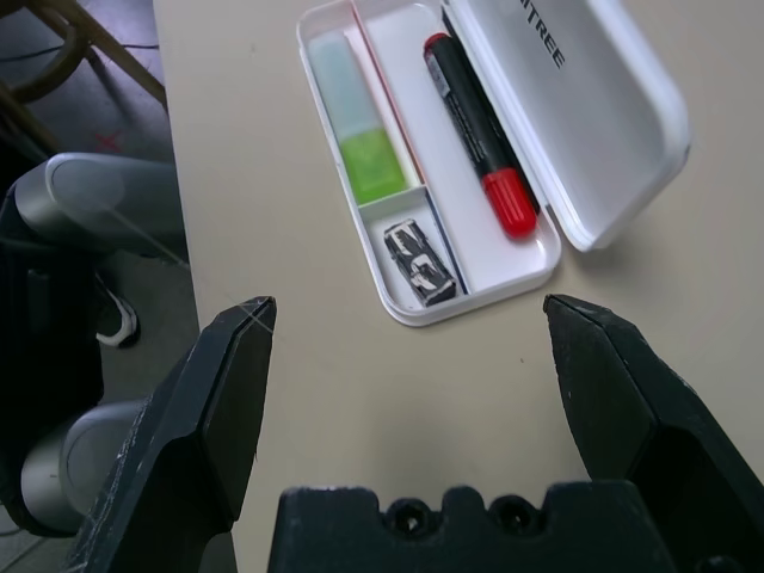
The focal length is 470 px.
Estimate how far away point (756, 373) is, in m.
0.20
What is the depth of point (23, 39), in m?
1.37
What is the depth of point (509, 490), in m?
0.20
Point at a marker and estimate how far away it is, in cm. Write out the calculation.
Position in the image: (494, 164)
Edge pixels: (463, 143), (493, 130)
Size in the image = √((493 − 463)² + (143 − 130)²) = 33 px
Real size ≈ 1.6 cm
Depth = focal length × real size ÷ size in the image = 470 × 1.6 ÷ 33 = 22.8 cm
